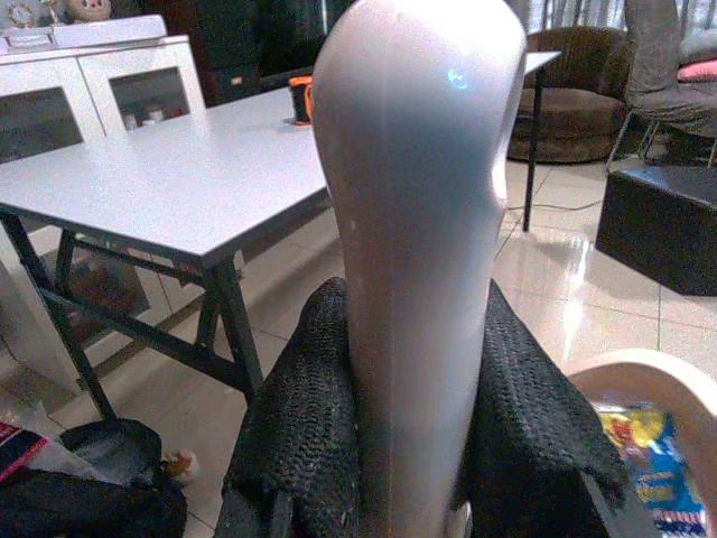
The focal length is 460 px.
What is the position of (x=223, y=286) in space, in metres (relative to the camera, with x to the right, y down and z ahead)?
(-0.148, 0.017, 0.489)

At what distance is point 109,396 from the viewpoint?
3.813 ft

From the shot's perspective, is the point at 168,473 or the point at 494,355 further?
the point at 168,473

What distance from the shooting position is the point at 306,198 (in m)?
0.520

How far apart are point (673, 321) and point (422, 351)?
1412 millimetres

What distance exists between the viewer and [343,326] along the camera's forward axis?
0.071 m

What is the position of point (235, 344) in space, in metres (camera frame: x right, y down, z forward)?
(-0.151, 0.089, 0.549)

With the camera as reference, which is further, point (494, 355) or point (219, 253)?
point (219, 253)

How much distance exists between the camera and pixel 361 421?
68mm

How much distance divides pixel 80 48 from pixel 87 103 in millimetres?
120

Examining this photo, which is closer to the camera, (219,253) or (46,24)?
(219,253)

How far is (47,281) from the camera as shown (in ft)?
2.775

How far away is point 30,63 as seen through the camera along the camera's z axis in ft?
3.262

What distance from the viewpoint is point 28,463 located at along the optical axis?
66.9 cm

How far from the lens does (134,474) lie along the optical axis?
79.6 cm

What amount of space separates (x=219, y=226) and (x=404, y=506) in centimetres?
43.2

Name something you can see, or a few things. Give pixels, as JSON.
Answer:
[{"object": "white broom handle", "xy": [419, 203]}]

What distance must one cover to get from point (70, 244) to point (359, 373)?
0.910 meters
